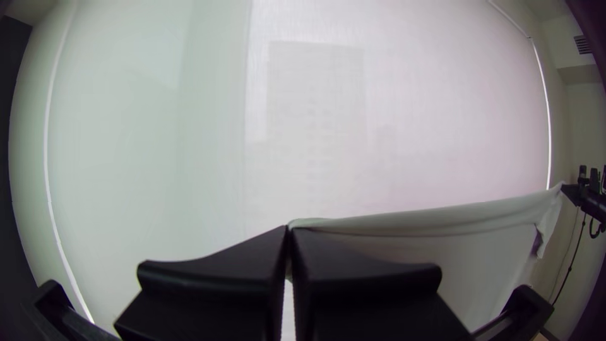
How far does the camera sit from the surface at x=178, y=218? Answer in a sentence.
Relative to the camera, the surface at x=178, y=218 sits at a depth of 35.8 centimetres.

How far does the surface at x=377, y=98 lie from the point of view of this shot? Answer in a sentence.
Along the camera's viewing axis, the surface at x=377, y=98 is 34.8 centimetres out.

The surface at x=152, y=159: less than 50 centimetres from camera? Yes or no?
Yes

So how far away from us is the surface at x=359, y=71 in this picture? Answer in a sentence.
The image puts the surface at x=359, y=71 at a depth of 34.3 centimetres.

